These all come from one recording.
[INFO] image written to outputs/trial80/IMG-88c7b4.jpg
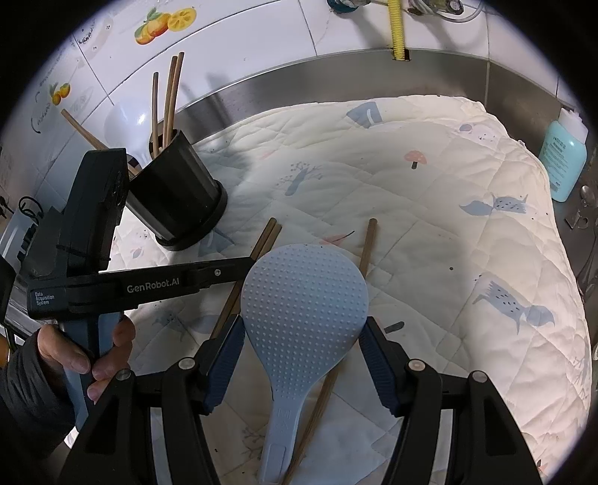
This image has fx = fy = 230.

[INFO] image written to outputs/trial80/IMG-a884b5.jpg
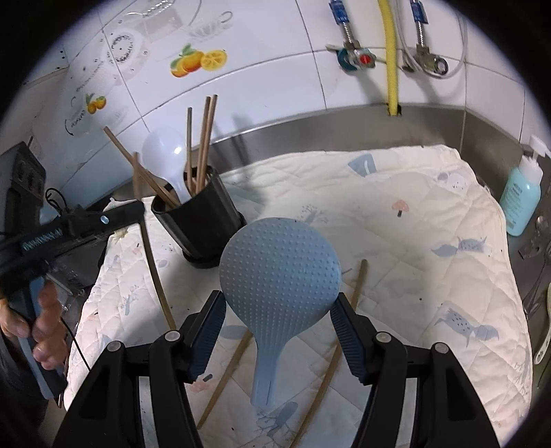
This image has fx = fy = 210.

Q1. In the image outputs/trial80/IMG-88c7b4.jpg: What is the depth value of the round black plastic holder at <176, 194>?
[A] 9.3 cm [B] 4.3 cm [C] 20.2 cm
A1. C

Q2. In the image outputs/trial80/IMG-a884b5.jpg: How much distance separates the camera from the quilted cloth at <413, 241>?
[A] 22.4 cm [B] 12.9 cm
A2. A

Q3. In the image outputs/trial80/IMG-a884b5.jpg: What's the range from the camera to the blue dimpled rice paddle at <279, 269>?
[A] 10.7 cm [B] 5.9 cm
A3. A

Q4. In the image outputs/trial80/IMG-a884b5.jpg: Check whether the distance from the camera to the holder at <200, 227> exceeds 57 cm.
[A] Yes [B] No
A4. B

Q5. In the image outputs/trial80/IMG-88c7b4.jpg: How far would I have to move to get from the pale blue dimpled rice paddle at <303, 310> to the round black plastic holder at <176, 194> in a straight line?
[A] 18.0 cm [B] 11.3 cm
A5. A

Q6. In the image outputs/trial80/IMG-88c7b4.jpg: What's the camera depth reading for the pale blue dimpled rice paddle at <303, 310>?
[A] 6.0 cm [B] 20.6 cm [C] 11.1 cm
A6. C

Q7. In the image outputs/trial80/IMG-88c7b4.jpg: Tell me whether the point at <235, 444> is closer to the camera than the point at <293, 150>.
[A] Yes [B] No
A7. A

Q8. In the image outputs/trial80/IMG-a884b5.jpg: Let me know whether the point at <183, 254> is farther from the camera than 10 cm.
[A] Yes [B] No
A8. A

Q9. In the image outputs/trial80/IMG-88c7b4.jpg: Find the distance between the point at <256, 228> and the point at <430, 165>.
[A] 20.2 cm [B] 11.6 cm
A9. A

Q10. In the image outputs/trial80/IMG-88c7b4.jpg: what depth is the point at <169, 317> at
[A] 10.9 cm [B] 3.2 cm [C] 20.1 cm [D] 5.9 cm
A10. C

